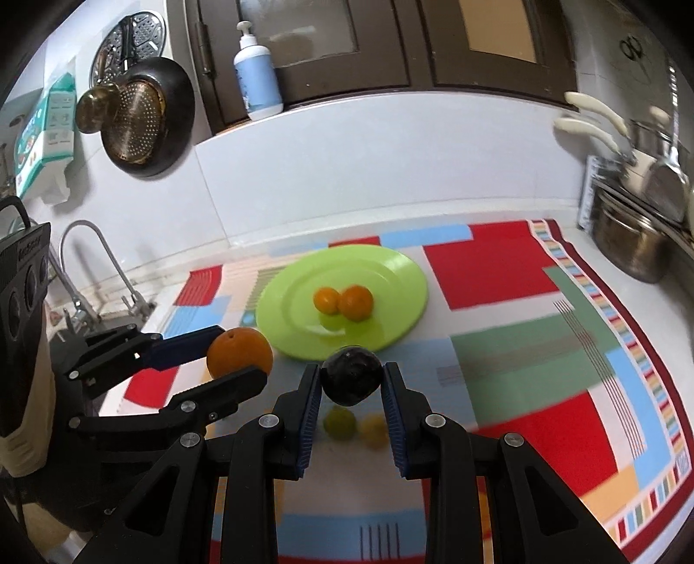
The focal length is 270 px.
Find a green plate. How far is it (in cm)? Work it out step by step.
Location: (295, 328)
Edge pixels: (256, 315), (427, 287)
Span in pixels = sqrt((427 - 256)^2 + (315 - 287)^2) = 173 px
Actual span: about 21.7 cm
Depth = focal length * actual span / span in pixels = 270 * 21.7 / 173 = 33.9 cm
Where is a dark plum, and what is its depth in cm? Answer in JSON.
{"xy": [352, 372], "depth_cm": 11.0}
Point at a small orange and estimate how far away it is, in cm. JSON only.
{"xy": [242, 347], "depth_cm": 13.5}
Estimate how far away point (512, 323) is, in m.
0.268
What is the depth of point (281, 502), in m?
0.167
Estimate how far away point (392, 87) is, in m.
0.343
